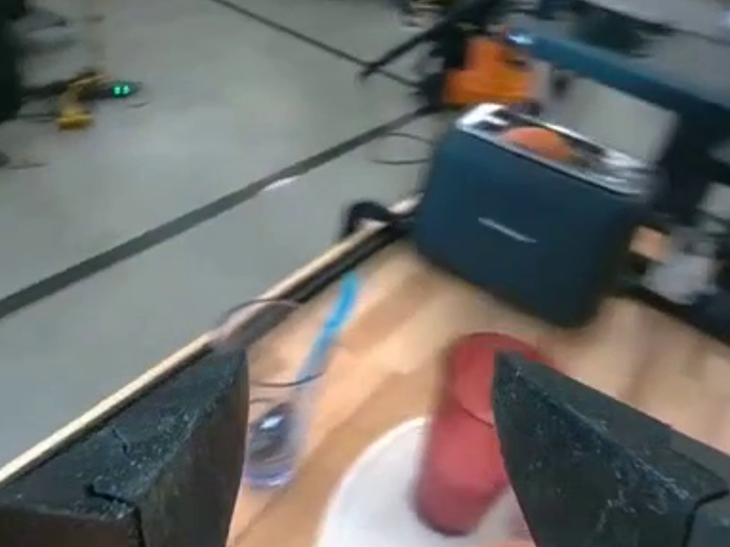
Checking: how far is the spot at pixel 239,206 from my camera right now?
~2268 mm
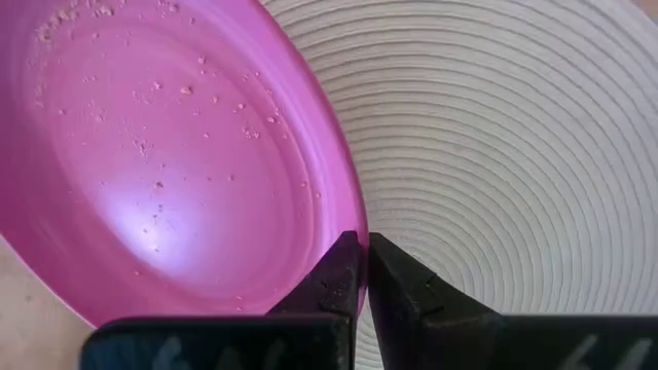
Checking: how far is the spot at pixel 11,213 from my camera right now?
~164 mm
